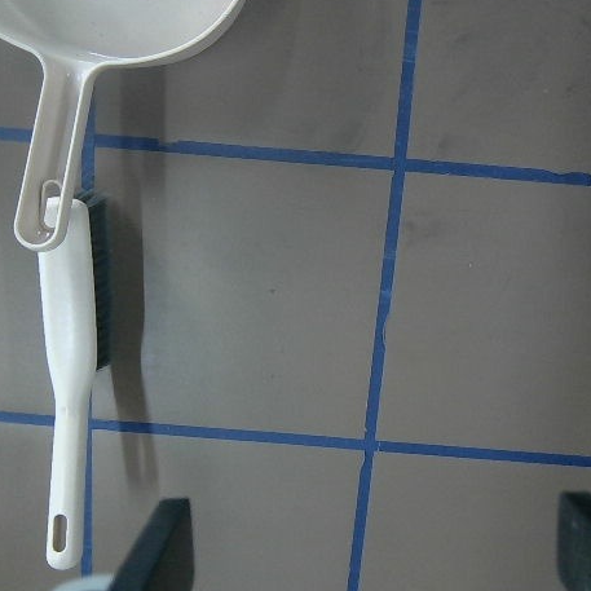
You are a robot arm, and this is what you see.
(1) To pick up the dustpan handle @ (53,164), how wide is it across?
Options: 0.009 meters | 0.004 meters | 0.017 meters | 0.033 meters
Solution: 0.033 meters
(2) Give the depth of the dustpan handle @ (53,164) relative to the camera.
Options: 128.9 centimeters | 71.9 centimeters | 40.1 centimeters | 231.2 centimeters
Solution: 40.1 centimeters
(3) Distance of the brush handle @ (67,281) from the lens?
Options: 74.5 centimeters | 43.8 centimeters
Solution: 43.8 centimeters
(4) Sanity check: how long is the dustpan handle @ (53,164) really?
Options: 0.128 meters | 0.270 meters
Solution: 0.128 meters
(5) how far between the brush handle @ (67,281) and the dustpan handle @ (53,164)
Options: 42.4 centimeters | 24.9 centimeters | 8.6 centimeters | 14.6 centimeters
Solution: 8.6 centimeters
